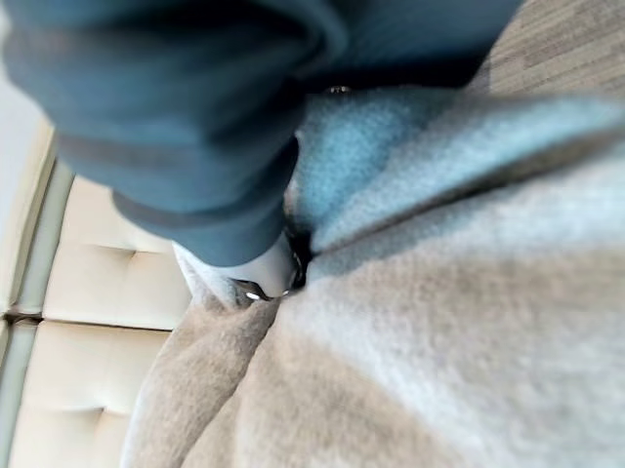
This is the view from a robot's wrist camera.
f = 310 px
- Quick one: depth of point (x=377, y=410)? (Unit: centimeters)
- 7.4 cm
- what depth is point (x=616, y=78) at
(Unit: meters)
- 0.499 m
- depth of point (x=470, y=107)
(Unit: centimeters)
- 6.6 cm
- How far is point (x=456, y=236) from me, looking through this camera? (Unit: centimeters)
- 7.2 cm
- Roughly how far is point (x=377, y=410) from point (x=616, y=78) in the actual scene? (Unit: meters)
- 0.740 m
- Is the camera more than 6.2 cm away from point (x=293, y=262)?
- yep
